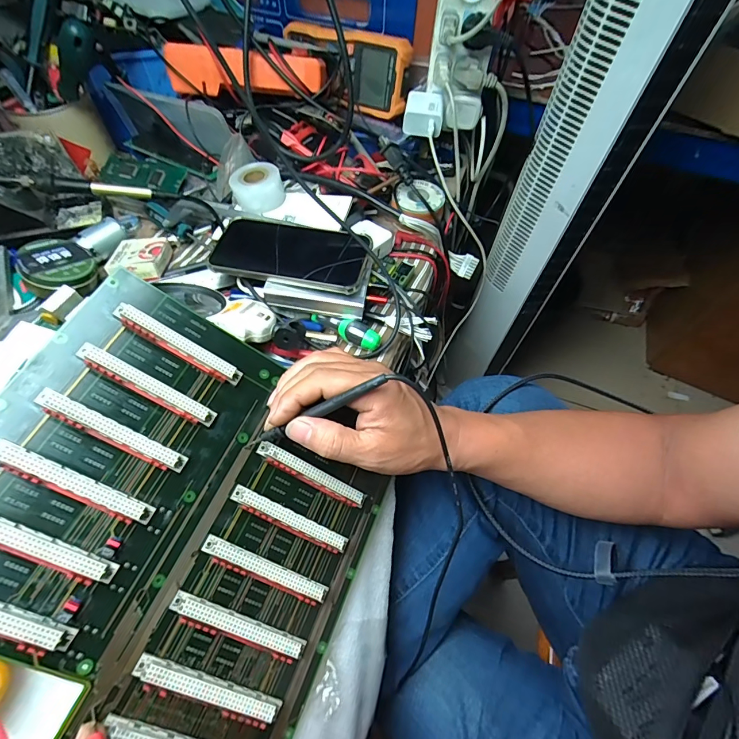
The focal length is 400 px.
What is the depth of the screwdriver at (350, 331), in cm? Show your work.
Edge pixels: (313, 314), (376, 350)
Actual size parallel to the image plane ≈ 7.7 cm
Apparent size = √((376 - 313)² + (350 - 314)²) = 73 px
Distance from the camera = focal length × actual size / apparent size = 400 × 7.7 / 73 = 42.2 cm
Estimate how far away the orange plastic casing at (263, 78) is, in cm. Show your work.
Edge pixels: (166, 67), (326, 81)
Actual size parallel to the image plane ≈ 18.6 cm
Apparent size = √((326 - 166)² + (81 - 67)²) = 161 px
Distance from the camera = focal length × actual size / apparent size = 400 × 18.6 / 161 = 46.2 cm
